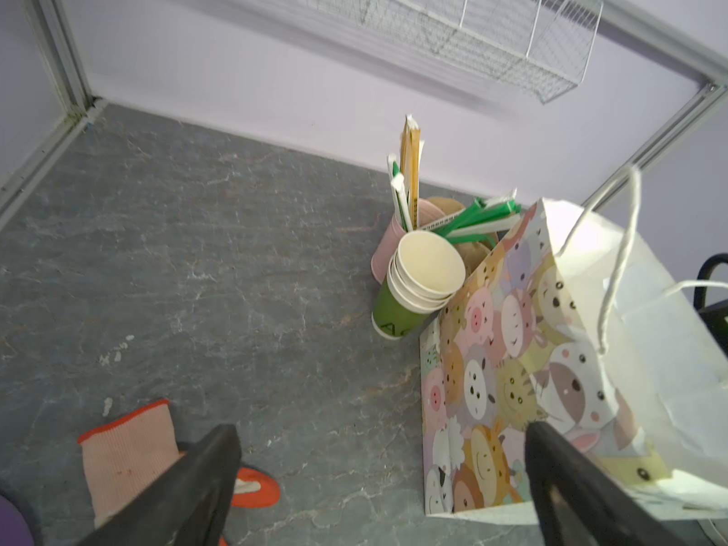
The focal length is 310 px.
Which of the pink cup and the paper bag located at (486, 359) is closer to the fingertips of the robot arm? Answer in a sentence.
It would be the paper bag.
